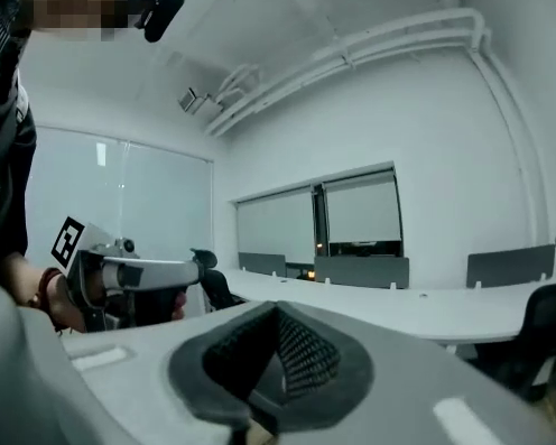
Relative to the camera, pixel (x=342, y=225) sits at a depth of 163cm.
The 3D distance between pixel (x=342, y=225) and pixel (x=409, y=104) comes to 129cm.
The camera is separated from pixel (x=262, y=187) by 205cm.
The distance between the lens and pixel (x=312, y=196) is 179cm.
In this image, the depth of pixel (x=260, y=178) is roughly 207cm.
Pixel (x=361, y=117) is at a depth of 132cm.
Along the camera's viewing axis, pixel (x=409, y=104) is 105cm out.
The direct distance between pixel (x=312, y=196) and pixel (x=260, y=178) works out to 71cm.
